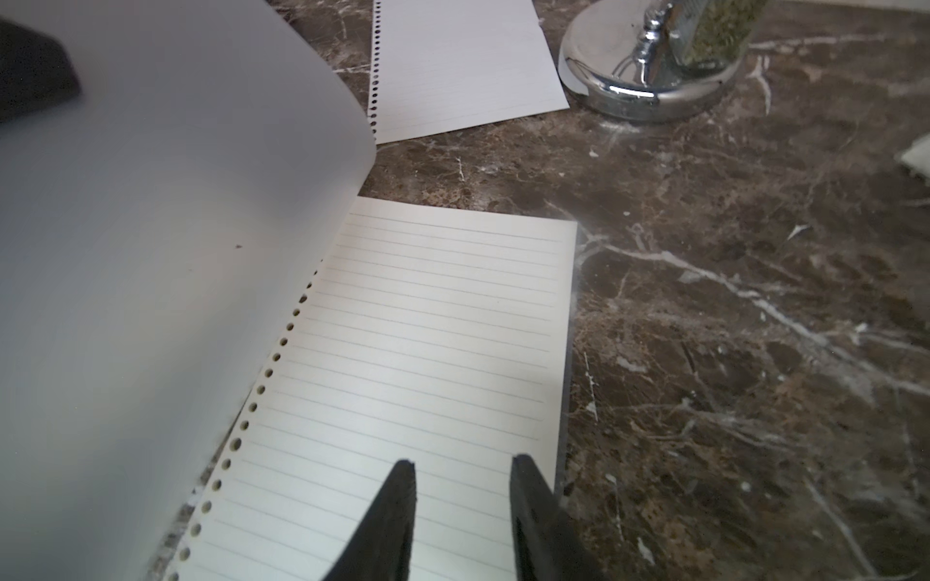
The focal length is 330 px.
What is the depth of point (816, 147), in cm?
23.1
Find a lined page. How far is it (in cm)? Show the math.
Pixel: (463, 69)
Endpoints: (371, 73), (545, 41)
Apparent size = √((545 - 371)² + (73 - 41)²) = 177 px
Actual size ≈ 17.5 cm
Depth = focal length · actual size / apparent size = 330 · 17.5 / 177 = 32.6 cm
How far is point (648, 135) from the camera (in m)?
0.253
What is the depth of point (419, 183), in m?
0.258
